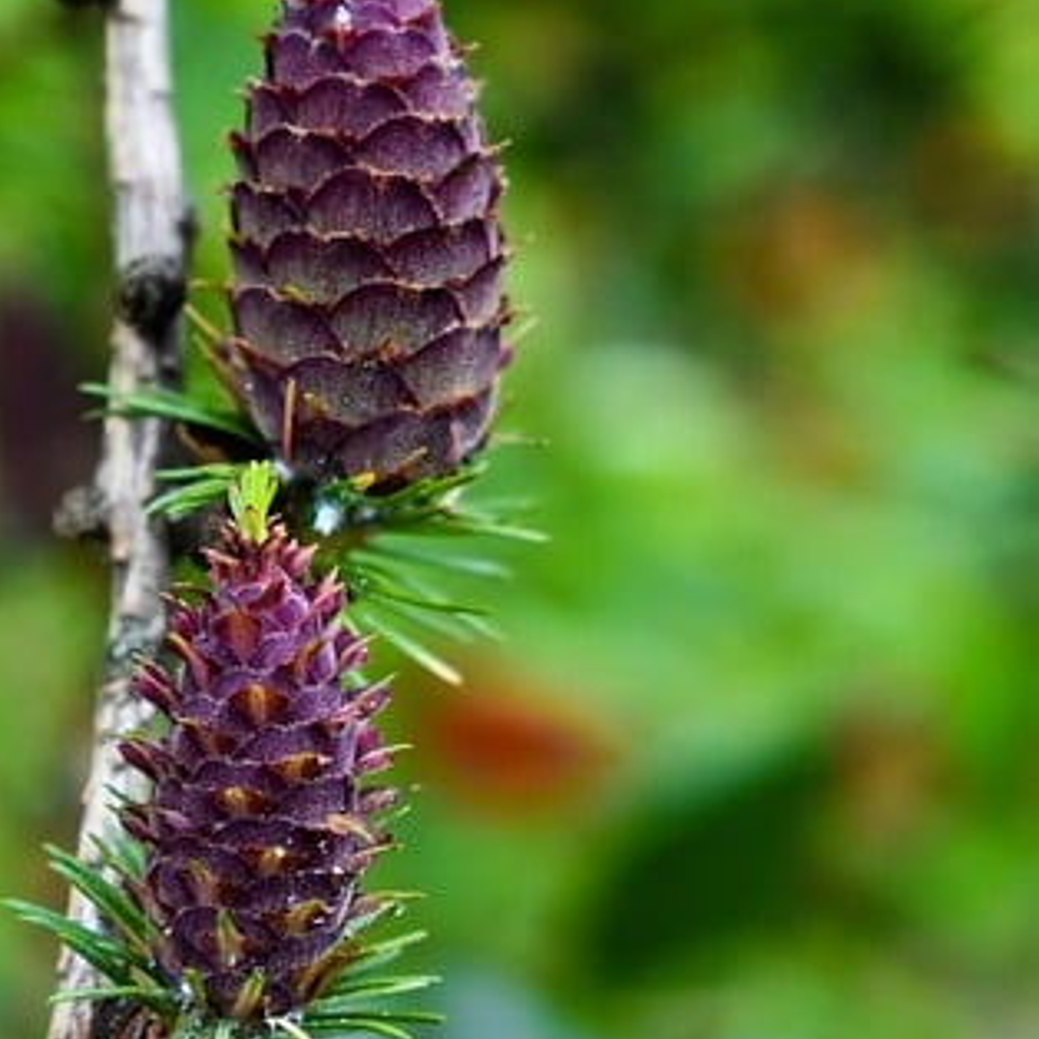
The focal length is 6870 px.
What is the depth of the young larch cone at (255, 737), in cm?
37.3
